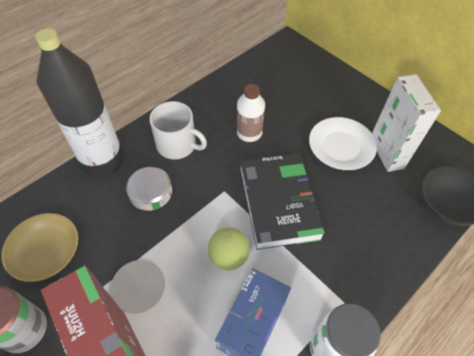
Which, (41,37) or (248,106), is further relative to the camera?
(248,106)

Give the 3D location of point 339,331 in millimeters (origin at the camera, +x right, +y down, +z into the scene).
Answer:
(138, 207, 540)

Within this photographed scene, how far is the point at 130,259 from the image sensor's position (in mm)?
728

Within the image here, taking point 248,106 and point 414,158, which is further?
point 414,158

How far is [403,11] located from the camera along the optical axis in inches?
32.70

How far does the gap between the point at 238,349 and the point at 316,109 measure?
1.875 feet

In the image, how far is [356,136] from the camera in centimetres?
88.6

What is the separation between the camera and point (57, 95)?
632 mm

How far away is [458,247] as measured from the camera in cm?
168.7

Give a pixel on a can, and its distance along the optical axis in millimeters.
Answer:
(149, 188), 771 millimeters

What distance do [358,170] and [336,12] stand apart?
0.395m

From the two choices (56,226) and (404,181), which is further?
(404,181)

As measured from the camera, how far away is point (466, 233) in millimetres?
1722

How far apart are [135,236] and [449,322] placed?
1.328m

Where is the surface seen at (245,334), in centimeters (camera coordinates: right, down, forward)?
(1.3, 23.2, 59.4)

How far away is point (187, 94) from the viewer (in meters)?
0.958

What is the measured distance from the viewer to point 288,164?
2.673 feet

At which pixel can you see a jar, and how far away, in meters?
(346, 332), 0.539 meters

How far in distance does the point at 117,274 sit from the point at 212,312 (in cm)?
18.2
